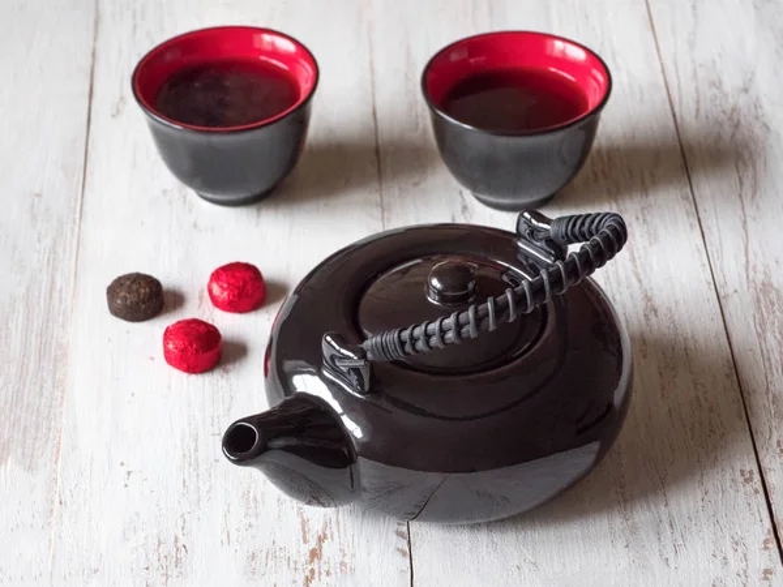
From where the picture was taken, the teacup near (516, 114) is about 0.737 m away.
The nearer to the camera, of the teapot handle near (492, 309) and the point at (394, 196), is the teapot handle near (492, 309).
The point at (302, 393) sits 0.608 m from the camera.
